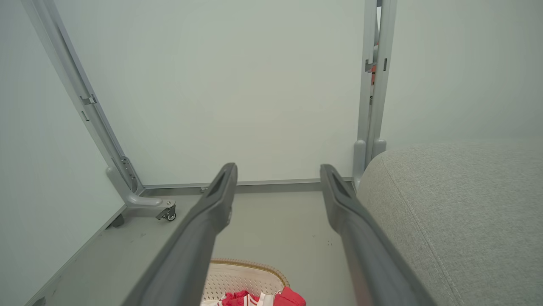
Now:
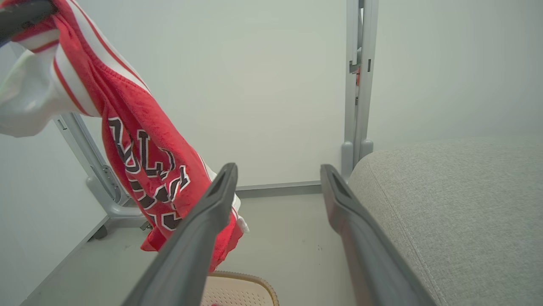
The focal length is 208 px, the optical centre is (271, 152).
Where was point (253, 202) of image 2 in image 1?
[263, 197]
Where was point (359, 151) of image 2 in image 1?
[372, 150]
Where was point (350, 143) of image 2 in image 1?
[363, 142]
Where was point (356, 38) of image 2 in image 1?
[373, 37]
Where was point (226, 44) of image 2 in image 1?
[244, 41]
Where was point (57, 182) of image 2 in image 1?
[79, 171]
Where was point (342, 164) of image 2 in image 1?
[354, 162]
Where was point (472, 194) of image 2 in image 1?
[486, 192]
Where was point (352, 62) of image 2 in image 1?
[368, 61]
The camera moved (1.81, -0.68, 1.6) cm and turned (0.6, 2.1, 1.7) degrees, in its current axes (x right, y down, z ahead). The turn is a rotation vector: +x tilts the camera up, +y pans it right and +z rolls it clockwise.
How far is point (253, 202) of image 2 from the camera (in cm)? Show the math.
Same point in image 1: (263, 197)
Lens distortion: small
Corrected for the turn = (263, 197) rotated by (-0.6, -2.1, -1.7) degrees = (257, 200)
Disparity in x = 257 - 253 = 4 px, too small to triangulate
Depth by eye: about 87.2 cm
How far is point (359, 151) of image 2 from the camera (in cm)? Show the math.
Same point in image 1: (372, 150)
Lens distortion: small
Corrected for the turn = (372, 150) rotated by (-0.6, -2.1, -1.7) degrees = (363, 149)
Disparity in x = 363 - 359 = 4 px, too small to triangulate
Depth by eye: about 73.9 cm
